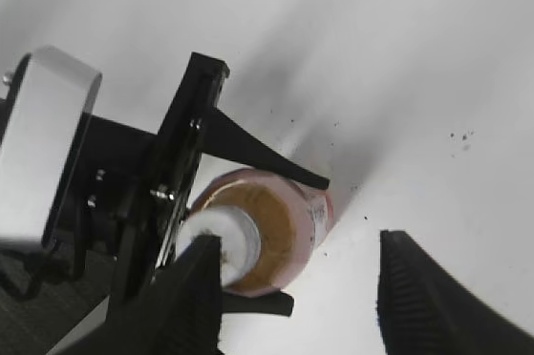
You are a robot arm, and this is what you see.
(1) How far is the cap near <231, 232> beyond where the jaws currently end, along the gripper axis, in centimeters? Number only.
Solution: 4.9
